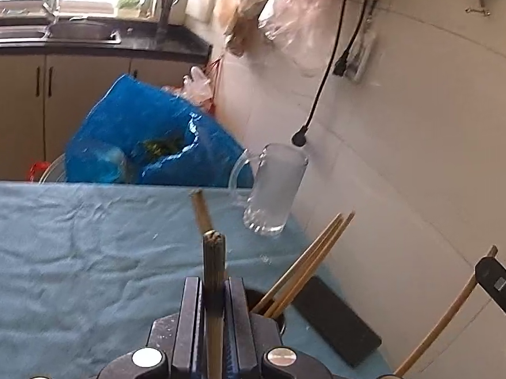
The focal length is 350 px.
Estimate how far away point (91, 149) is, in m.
0.808
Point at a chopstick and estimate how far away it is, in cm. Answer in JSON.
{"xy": [331, 241], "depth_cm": 35.6}
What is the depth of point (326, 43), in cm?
70.9
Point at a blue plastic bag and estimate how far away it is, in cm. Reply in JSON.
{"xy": [142, 121], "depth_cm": 89.0}
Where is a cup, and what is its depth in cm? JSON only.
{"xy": [282, 165], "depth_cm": 57.2}
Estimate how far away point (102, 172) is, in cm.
83.0
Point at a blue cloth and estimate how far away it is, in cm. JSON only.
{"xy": [17, 282], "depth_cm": 42.2}
